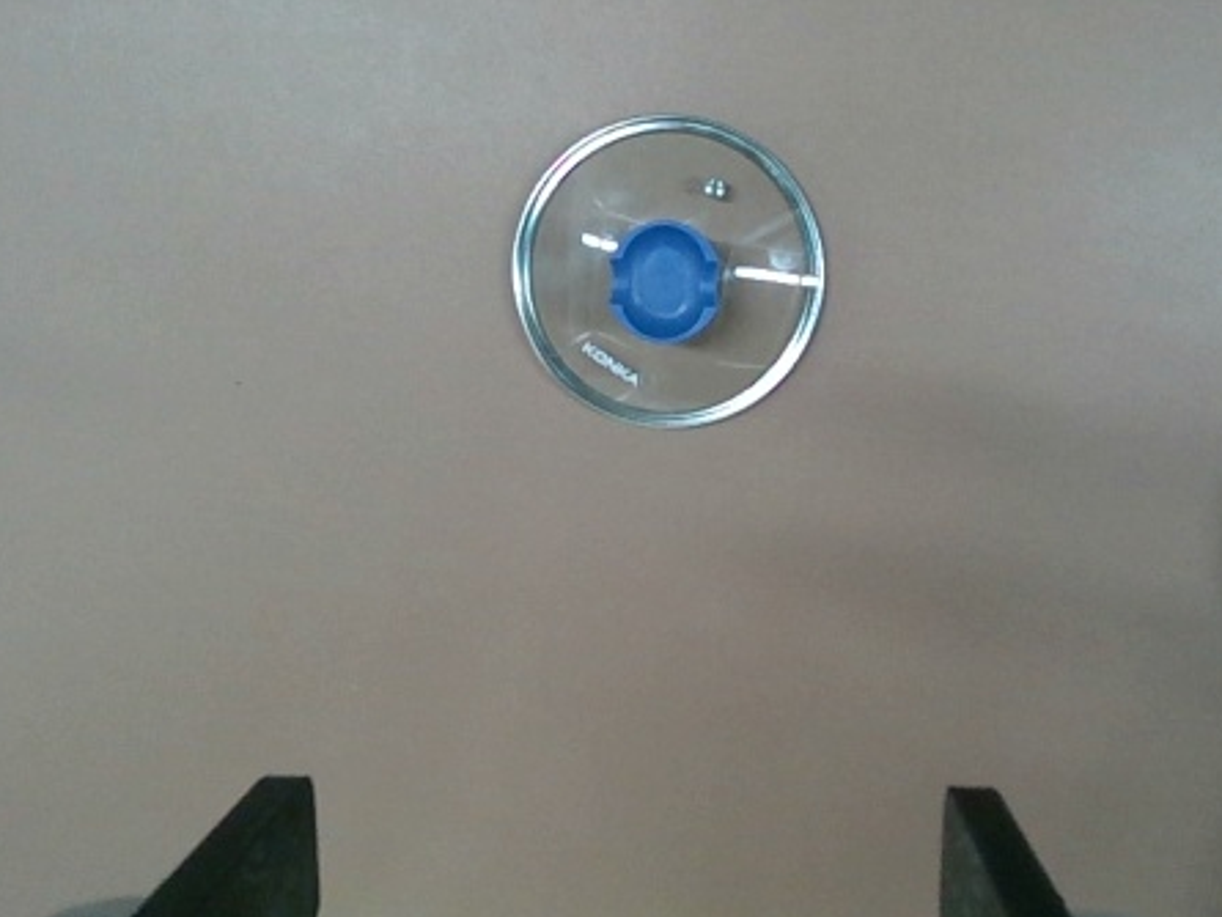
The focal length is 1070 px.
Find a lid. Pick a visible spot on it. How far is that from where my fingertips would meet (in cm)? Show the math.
Where the fingertips would meet: pixel (631, 848), depth ≈ 16.4 cm
Lid: pixel (668, 253), depth ≈ 53.5 cm
Forward = object depth − fingertip depth = 53.5 − 16.4 = 37.1 cm
Right of the fingertips ≈ -0.4 cm
Down from the fingertips ≈ -15.8 cm
Straight-line distance = √(forward² + right² + down²) = √(37.1² + (-0.4)² + (-15.8)²) = 40.3 cm
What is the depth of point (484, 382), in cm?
60.9
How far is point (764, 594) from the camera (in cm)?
63.4
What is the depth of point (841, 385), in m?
0.61
